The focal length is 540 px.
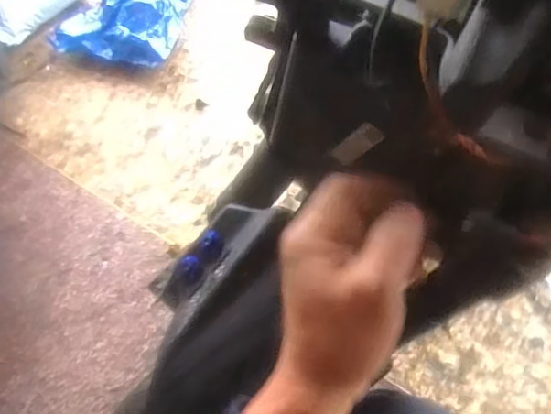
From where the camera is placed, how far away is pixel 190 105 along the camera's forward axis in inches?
45.83

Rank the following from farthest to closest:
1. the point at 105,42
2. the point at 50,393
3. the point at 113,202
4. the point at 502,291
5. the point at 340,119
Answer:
1. the point at 105,42
2. the point at 113,202
3. the point at 50,393
4. the point at 502,291
5. the point at 340,119

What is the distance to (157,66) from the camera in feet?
3.99

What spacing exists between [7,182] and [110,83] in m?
0.29

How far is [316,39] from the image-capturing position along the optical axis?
306 mm

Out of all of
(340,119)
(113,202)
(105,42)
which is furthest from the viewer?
(105,42)

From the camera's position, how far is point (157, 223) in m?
1.03

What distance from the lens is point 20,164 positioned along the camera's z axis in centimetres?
110.7

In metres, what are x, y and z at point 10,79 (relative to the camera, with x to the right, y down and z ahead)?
(-0.568, -0.274, 1.230)

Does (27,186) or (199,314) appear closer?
(199,314)

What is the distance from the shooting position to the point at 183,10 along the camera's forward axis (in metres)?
1.29

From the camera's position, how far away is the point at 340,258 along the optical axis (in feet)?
0.89

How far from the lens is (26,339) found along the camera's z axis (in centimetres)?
90.8

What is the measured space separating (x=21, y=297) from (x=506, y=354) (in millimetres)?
805

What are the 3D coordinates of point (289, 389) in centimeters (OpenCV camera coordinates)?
(0.8, 9.3, 27.5)

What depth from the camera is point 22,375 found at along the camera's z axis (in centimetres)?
87.2

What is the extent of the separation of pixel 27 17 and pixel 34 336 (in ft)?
2.42

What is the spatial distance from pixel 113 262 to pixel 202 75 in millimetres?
473

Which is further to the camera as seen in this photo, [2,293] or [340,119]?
[2,293]

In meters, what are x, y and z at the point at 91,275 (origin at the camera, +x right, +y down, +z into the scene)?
(-0.316, 0.119, 0.965)

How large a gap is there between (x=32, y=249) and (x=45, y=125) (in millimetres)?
294

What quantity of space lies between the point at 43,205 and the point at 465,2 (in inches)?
38.76
